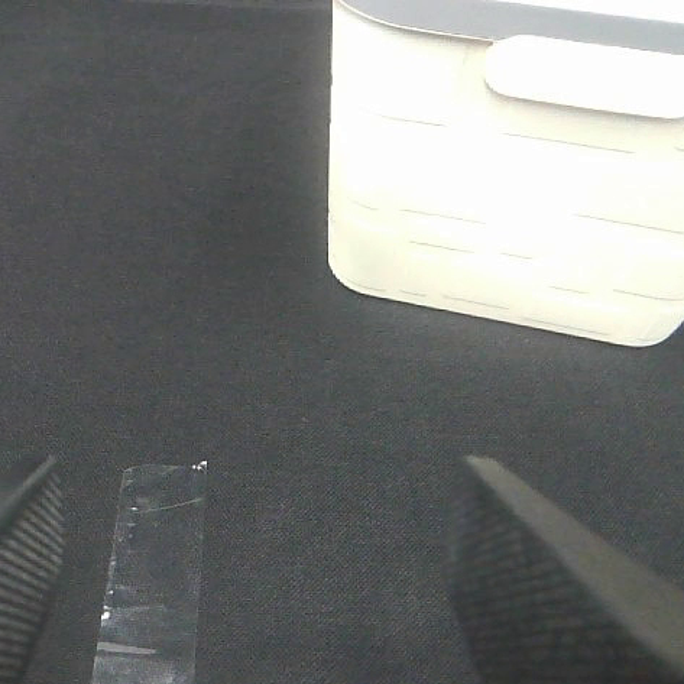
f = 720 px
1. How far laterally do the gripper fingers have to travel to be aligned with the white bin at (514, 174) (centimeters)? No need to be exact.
13 cm right
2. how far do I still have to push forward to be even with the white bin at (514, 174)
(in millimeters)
about 242 mm
